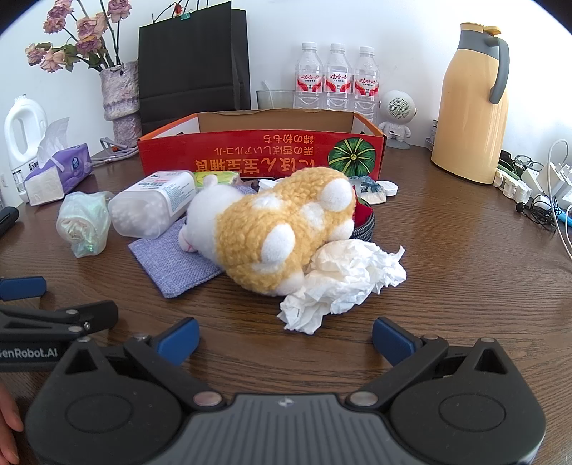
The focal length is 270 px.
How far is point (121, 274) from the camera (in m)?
0.196
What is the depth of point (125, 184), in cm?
36.1
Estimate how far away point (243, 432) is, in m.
0.045
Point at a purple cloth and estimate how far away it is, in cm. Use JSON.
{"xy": [175, 270], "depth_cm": 18.9}
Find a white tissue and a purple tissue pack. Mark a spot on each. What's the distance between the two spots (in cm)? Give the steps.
White tissue: pixel (344, 272), depth ≈ 15.4 cm
Purple tissue pack: pixel (66, 176), depth ≈ 33.8 cm
Gap in the image plane ≈ 45.6 cm
Depth gap = 33.8 - 15.4 = 18.4 cm
Straight-line distance = √(gap in the image plane² + depth gap²) = √(45.6² + 18.4²) = 49.2 cm
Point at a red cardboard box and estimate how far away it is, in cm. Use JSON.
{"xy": [251, 142], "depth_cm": 29.7}
